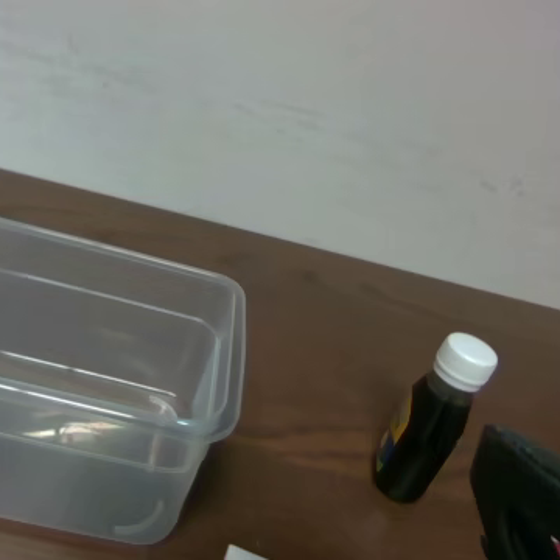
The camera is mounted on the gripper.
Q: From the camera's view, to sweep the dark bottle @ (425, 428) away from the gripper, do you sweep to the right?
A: Yes.
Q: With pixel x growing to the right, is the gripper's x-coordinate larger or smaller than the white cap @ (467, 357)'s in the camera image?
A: Smaller.
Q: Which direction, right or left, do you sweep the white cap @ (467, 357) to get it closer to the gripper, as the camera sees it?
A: Left.
